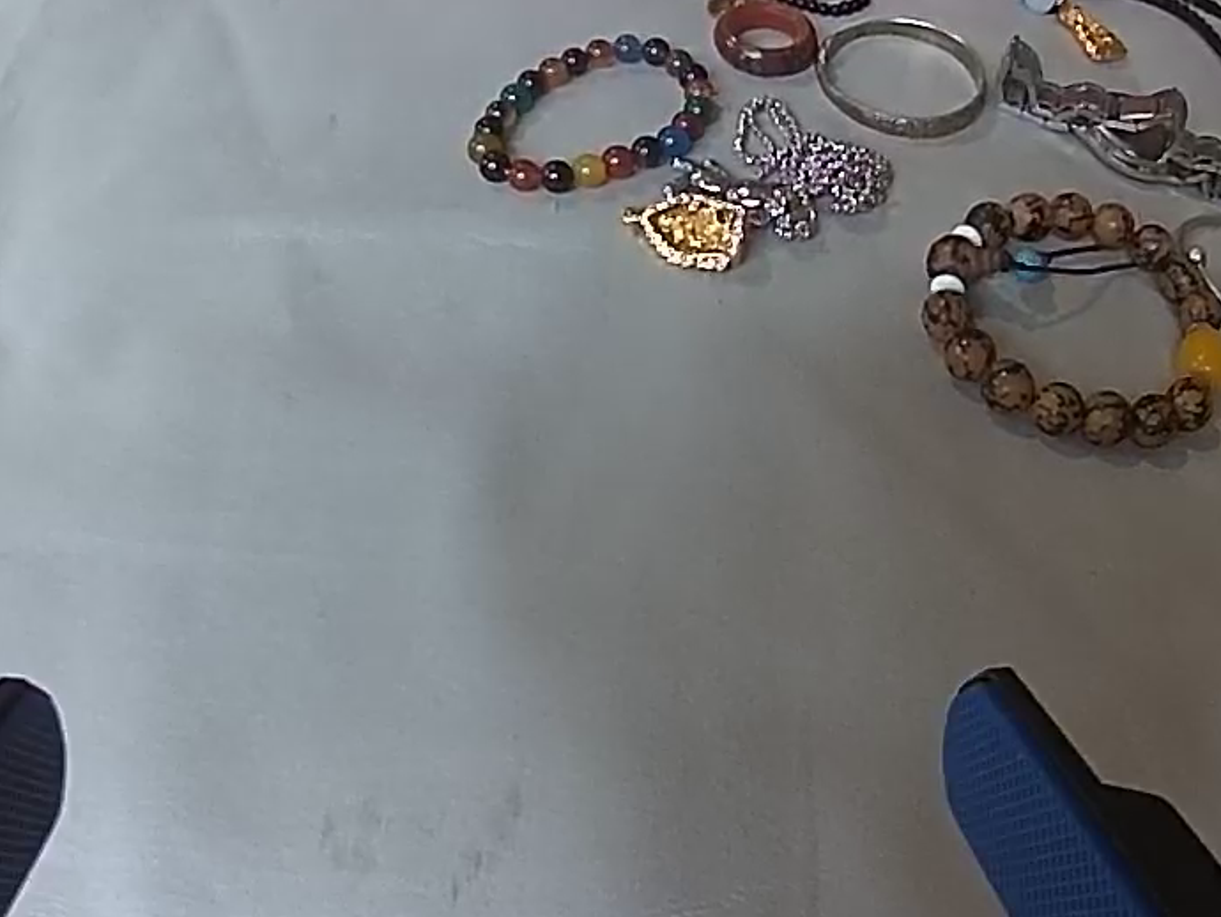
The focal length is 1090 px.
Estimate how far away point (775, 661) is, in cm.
18.2
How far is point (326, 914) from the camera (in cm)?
15.9
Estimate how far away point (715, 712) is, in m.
0.18
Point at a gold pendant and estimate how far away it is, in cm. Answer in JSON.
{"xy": [687, 231], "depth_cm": 24.5}
